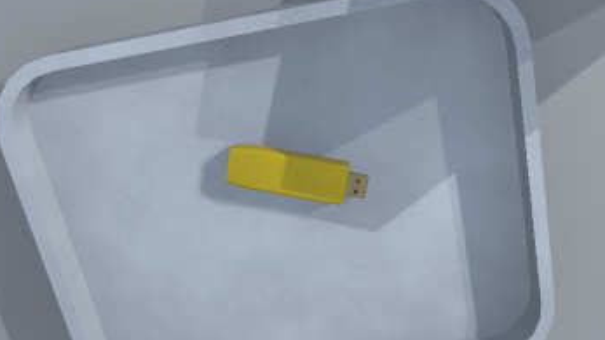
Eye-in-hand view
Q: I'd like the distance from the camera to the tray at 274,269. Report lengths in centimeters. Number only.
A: 25.3
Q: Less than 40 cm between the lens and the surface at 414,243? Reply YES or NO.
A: YES
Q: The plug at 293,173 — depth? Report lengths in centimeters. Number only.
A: 23.4
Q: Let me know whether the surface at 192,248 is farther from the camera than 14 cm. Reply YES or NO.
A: YES
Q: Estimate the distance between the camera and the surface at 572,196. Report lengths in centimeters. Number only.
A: 24.3
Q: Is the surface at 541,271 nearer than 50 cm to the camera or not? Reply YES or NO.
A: YES
